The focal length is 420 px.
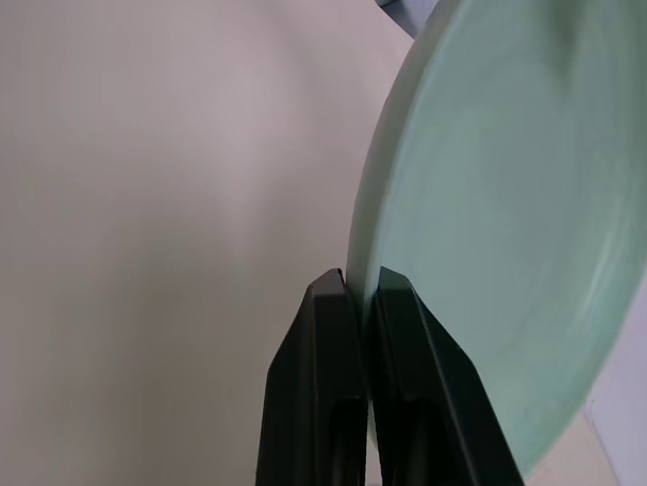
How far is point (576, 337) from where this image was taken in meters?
0.182

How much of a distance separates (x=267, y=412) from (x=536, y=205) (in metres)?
0.136

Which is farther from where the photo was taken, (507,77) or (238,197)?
(238,197)

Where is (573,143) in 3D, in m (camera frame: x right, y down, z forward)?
(0.097, -0.039, 0.164)

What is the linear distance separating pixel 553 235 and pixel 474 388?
12.8 centimetres

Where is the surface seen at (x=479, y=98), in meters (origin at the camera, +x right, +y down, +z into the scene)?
(0.044, -0.041, 0.120)

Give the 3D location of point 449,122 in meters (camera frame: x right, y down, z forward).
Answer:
(0.034, -0.033, 0.115)

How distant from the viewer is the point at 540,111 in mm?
143

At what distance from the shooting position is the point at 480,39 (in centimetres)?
11.0

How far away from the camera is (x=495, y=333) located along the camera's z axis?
0.158 meters

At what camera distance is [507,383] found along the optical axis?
166 mm

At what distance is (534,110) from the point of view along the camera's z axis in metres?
0.141

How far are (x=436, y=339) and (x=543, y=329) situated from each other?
0.126m

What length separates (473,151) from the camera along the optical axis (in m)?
0.125

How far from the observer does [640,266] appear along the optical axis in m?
0.184

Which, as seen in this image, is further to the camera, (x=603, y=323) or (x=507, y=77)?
(x=603, y=323)

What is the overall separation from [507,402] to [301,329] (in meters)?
0.128

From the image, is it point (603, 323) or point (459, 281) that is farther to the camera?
point (603, 323)

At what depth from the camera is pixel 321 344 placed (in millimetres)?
68

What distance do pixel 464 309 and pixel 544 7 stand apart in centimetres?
9.3

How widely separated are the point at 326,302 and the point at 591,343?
6.41 inches
